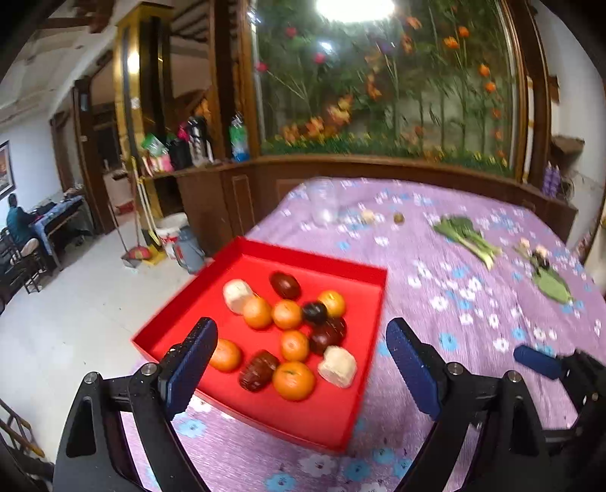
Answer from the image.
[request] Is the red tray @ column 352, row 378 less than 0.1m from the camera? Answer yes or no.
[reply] No.
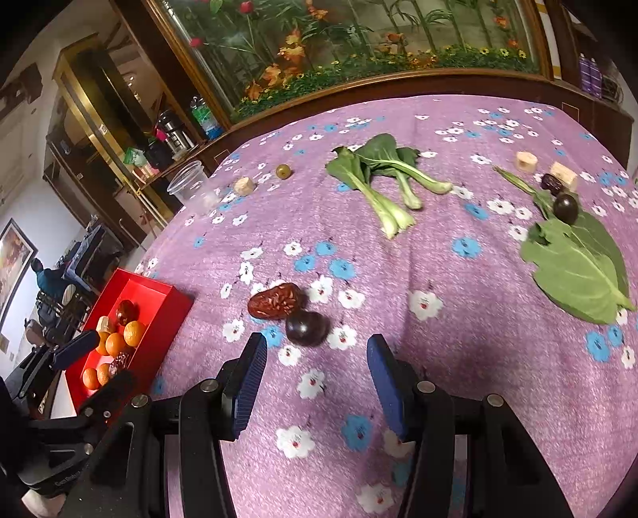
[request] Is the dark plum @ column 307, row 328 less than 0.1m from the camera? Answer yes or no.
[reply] No.
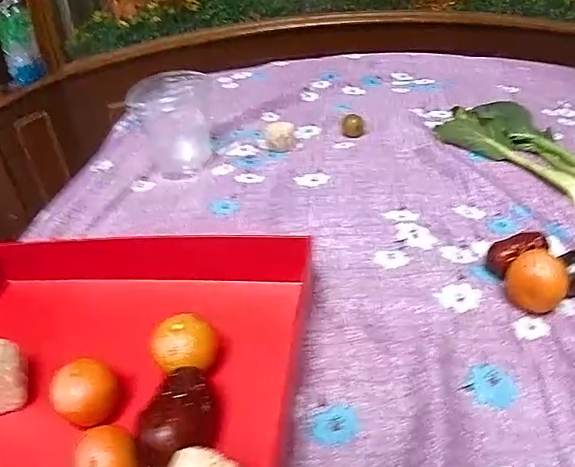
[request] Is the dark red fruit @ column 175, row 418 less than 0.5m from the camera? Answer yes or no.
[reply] Yes.
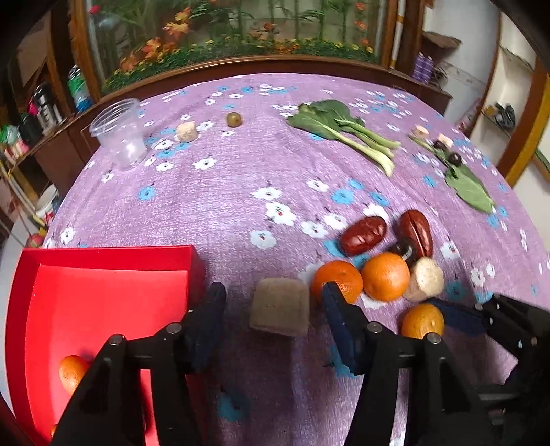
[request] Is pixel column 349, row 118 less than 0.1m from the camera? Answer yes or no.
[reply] No.
